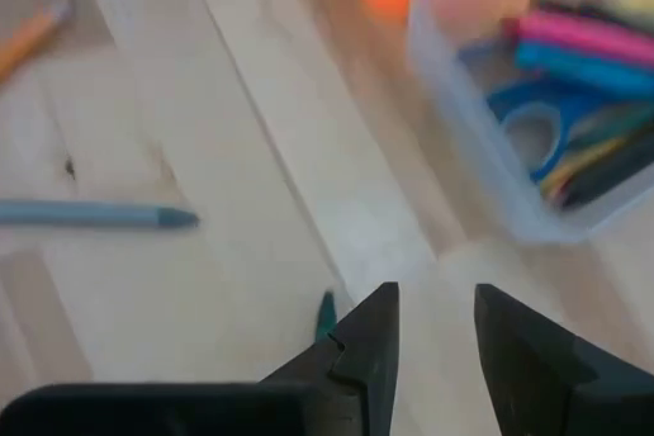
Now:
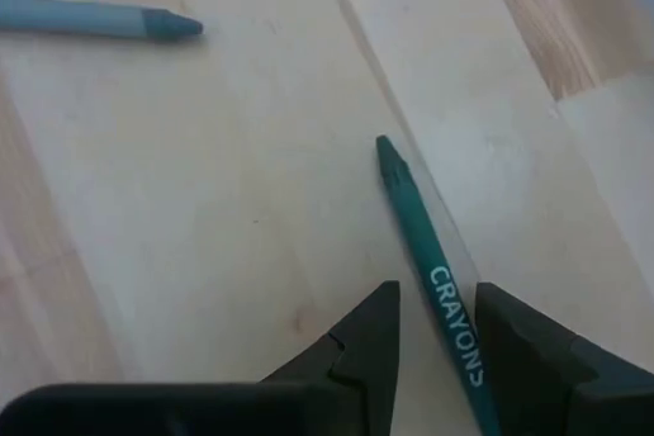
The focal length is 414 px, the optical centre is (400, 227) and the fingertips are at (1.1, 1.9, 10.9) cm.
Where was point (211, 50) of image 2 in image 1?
[204, 231]
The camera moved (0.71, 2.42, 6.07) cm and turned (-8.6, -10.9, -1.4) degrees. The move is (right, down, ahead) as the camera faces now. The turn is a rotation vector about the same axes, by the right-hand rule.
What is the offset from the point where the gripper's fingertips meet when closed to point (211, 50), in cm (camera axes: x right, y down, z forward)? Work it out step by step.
In image 1: (204, 231)
Lens distortion: small
Corrected for the turn = (204, 231) rotated by (8.6, 10.9, 1.4) degrees = (293, 167)
Shift in y = 167 - 50 = 117 px
Pixels from centre = 167 - 227 = -60 px
Depth = (focal length × move down - pixels from centre × move ahead) / shift = (414 × 2.42 - (-60) × 6.07) / 117 = (1001.88 - (-364.2)) / 117 = 1366.08 / 117 = 11.7 cm
Right of the camera = (x - centre x) × depth / focal length = (211 - 400) × 11.7 / 414 = -5.3 cm
Down from the camera = (y - centre y) × depth / focal length = (50 - 227) × 11.7 / 414 = -5.0 cm
From the fingertips = (right, down, depth) - fingertips = (-5.3, -5.0, 11.7) - (1.1, 1.9, 10.9) = (-6.4, -6.9, 0.8) cm
If I closed now, would that point be between the fingertips? no
